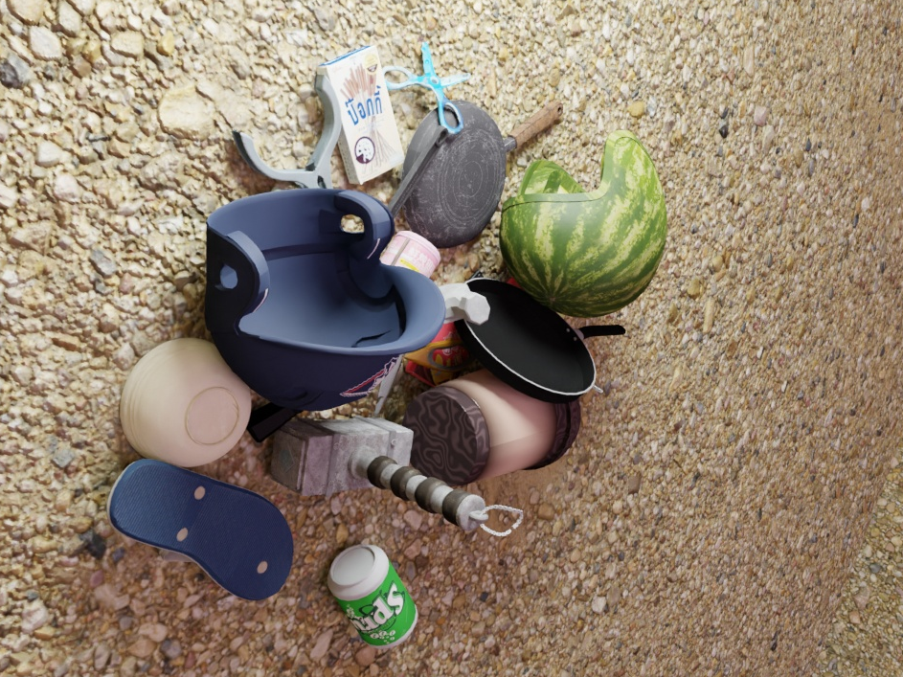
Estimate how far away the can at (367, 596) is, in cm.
121.0
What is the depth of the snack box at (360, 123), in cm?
108.6
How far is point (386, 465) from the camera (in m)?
0.997
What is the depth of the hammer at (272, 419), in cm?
109.5
